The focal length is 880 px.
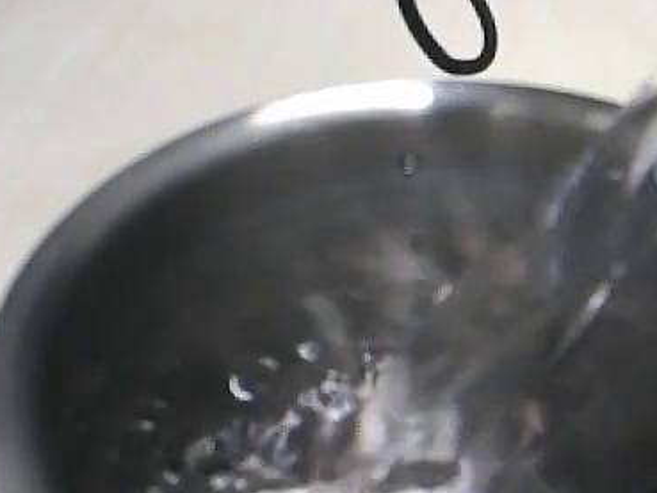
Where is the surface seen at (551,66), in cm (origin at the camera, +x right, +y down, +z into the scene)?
(11.4, -9.2, 44.6)

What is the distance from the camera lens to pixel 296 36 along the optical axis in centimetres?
46.5

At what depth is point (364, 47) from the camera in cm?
45.7

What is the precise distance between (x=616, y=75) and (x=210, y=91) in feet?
0.667

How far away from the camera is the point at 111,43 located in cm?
44.7

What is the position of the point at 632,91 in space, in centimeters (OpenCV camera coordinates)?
(15.0, -7.7, 42.7)

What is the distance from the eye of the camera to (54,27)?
1.512 ft

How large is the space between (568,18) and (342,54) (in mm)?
147

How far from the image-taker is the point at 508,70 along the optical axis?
17.30 inches

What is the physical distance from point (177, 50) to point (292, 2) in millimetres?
92

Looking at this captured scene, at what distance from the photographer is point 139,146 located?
36.3 centimetres

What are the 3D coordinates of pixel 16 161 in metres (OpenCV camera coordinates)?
(-0.119, -0.032, 0.351)

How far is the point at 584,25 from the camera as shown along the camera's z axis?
0.494m

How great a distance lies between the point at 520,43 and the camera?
46.8cm

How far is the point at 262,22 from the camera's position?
18.85 inches
